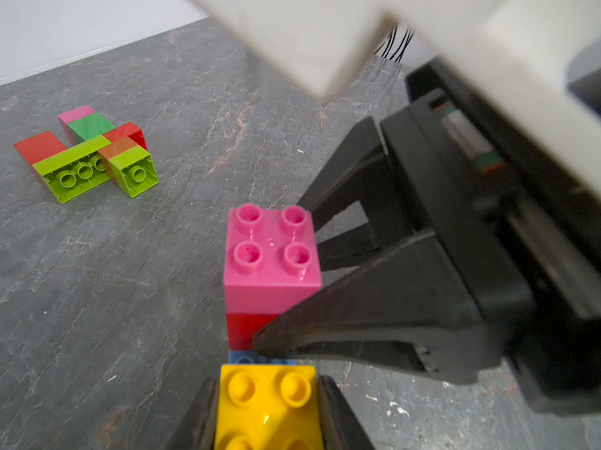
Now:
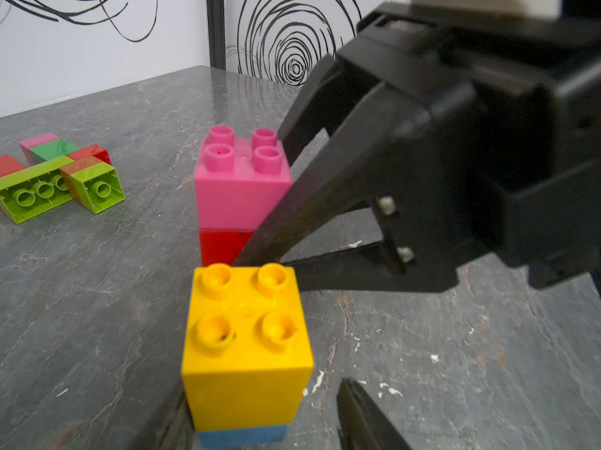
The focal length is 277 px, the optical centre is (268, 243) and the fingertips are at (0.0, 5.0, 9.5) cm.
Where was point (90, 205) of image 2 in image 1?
[127, 188]
